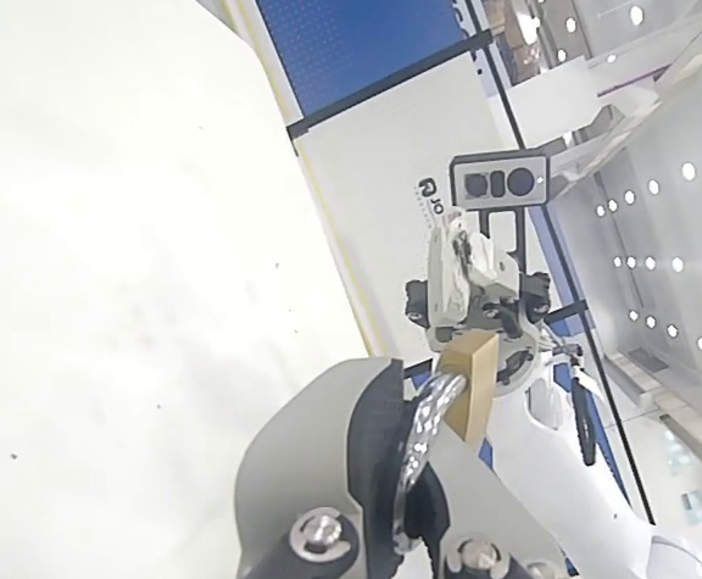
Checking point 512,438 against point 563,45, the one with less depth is point 512,438.
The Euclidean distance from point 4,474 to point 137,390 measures 9 centimeters.
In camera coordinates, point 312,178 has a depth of 334 centimeters.
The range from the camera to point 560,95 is 609 centimeters.
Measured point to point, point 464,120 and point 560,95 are 353 centimeters apart.
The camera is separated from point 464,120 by 310 centimeters.
